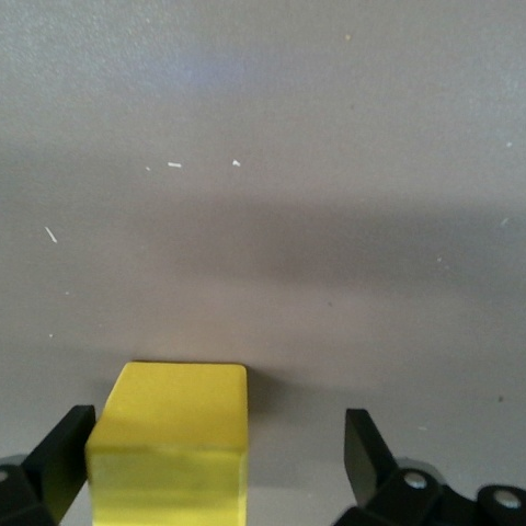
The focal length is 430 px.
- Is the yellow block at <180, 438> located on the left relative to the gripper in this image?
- yes
